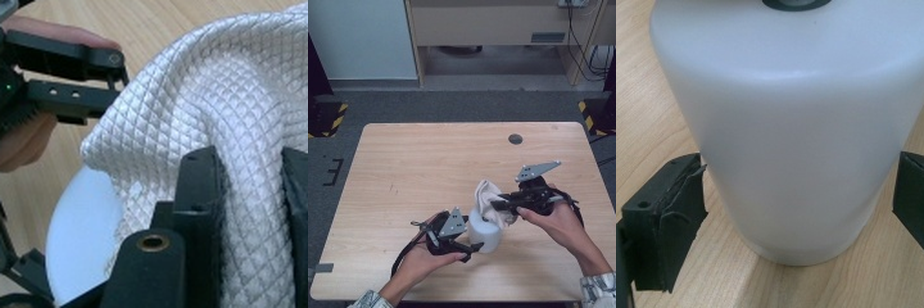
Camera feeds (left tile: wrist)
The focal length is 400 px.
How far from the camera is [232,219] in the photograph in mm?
84

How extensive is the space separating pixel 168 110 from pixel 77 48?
100 mm

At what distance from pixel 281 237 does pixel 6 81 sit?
15.0 cm

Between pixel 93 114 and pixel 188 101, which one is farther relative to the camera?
pixel 93 114

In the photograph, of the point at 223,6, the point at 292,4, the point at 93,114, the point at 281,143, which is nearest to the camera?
the point at 281,143

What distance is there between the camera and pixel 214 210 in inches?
2.95

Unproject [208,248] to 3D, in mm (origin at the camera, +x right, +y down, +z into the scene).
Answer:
(10, 18, 74)

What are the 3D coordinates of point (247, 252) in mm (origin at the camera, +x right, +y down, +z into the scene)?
(19, 20, 79)

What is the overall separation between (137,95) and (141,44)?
0.295 m

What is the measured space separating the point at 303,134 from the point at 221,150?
33mm

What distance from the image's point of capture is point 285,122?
0.354 ft

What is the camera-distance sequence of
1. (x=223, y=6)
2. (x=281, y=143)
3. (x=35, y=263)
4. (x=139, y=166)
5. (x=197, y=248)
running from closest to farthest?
(x=197, y=248)
(x=281, y=143)
(x=139, y=166)
(x=35, y=263)
(x=223, y=6)

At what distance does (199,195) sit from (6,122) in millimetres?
140

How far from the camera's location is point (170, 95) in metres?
0.111

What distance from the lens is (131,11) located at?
1.397 feet

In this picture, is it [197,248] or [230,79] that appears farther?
[230,79]

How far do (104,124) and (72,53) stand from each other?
0.302 ft

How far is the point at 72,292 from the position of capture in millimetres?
132

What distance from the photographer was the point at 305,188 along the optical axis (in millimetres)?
78

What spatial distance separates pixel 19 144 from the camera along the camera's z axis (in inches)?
8.26

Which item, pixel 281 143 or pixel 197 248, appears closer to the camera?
pixel 197 248

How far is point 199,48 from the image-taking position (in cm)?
10.9

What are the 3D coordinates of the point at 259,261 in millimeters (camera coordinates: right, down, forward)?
(21, 22, 77)
